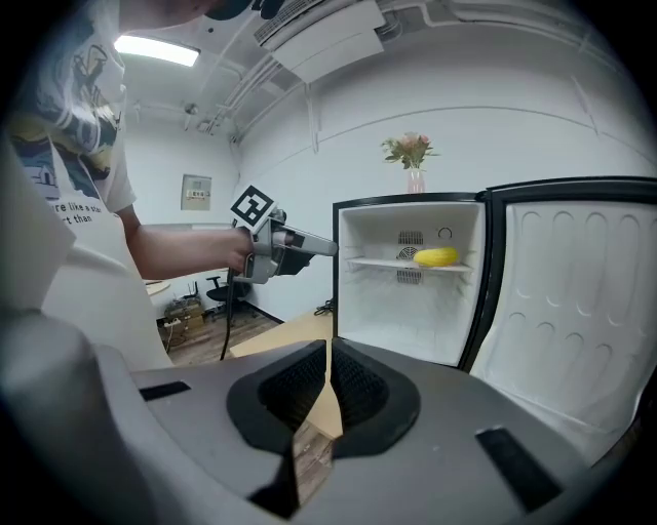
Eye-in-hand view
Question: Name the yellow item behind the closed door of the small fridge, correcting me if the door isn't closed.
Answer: The door is open; it looks like corn.

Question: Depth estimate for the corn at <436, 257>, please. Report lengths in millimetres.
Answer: 334

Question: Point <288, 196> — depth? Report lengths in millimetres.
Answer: 1543

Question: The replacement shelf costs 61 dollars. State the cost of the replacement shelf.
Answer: 61 dollars

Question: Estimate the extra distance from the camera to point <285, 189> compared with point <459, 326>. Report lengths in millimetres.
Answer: 1234

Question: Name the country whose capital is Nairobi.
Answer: Nairobi is the capital of Kenya.

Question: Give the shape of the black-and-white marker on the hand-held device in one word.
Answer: Square

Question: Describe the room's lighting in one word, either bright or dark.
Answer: Bright

